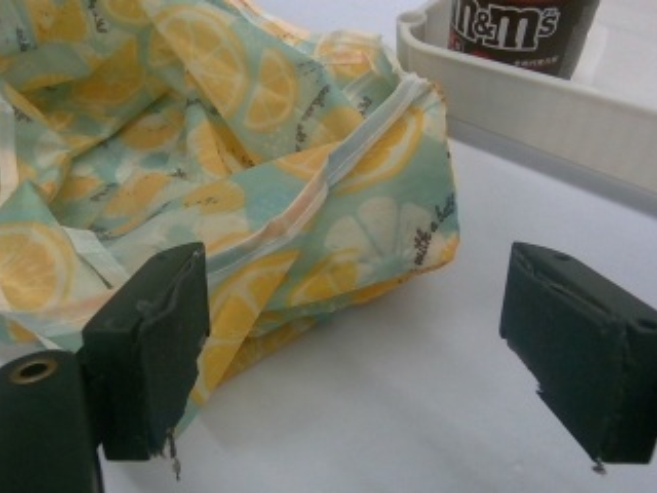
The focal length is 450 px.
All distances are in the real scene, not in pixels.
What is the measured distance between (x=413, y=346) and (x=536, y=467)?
53 millimetres

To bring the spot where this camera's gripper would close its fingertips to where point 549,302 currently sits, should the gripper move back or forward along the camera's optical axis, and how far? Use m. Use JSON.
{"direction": "back", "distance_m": 0.029}

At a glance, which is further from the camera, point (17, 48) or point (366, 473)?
point (17, 48)

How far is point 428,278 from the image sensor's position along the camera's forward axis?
7.18 inches

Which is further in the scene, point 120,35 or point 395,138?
point 120,35

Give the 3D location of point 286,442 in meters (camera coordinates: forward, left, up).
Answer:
(0.148, 0.014, -0.065)

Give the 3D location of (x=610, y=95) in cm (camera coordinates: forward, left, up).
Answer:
(17.6, -11.0, 5.9)

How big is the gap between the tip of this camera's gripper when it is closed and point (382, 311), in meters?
0.067

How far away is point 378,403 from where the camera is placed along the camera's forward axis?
0.153 meters

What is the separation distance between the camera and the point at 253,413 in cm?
15.5

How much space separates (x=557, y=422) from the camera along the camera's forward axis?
0.476 ft

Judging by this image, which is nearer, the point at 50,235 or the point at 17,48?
the point at 50,235

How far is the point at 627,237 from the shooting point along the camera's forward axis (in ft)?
0.604

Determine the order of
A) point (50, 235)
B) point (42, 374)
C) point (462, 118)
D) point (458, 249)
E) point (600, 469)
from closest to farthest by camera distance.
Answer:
point (42, 374) → point (600, 469) → point (50, 235) → point (458, 249) → point (462, 118)

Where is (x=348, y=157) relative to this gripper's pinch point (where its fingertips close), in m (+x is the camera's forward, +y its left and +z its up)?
(0.028, 0.000, 0.034)

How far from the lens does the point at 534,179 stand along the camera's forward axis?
208 millimetres

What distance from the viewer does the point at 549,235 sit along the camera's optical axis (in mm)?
189

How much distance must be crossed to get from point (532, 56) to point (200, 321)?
0.198 m

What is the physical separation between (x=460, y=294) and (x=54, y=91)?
24.9cm

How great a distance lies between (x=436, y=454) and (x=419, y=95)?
0.379 ft

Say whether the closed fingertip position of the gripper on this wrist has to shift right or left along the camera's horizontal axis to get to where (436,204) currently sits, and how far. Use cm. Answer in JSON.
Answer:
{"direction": "right", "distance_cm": 2.9}

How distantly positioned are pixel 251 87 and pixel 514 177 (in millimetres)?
127

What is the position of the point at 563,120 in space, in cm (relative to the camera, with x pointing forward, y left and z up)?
(19.4, -10.1, 5.5)

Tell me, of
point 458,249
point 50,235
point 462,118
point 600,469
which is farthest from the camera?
point 462,118

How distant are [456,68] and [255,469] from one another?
0.626 feet

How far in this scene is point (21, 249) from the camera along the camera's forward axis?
157 millimetres

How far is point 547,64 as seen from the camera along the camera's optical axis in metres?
0.211
